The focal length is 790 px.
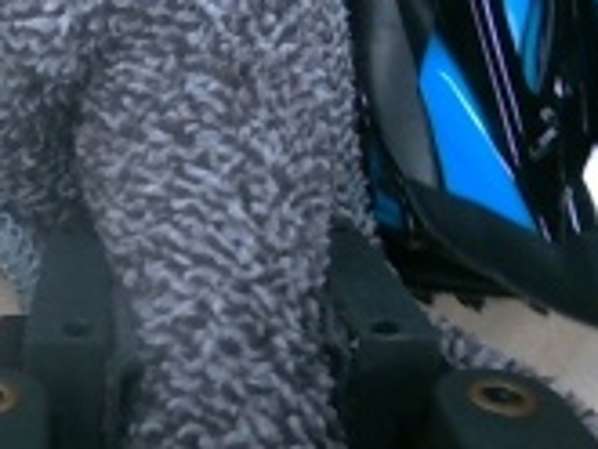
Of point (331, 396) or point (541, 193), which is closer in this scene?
point (331, 396)

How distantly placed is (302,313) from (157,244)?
1.5 cm

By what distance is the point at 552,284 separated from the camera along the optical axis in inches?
4.16

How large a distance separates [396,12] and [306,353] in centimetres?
6.4

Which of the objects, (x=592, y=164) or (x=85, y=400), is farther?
(x=592, y=164)

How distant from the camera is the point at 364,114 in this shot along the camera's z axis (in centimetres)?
11.2

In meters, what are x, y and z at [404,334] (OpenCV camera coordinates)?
(0.009, 0.010, 0.074)

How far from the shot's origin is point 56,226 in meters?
0.088

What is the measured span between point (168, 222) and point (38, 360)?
0.058 ft

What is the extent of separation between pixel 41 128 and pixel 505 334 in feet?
0.288

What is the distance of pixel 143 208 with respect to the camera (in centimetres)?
7.5

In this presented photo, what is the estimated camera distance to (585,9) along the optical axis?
123 millimetres

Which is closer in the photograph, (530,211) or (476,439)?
(476,439)

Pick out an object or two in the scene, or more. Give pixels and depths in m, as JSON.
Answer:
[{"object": "car", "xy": [549, 23], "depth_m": 0.121}, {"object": "looped grey cloth", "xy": [154, 117], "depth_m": 0.078}]

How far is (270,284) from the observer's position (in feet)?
0.243

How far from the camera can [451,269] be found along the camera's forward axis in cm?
11.3

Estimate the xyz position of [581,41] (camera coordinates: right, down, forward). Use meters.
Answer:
(0.039, -0.026, 0.122)

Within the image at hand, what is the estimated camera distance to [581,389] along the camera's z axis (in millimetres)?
140
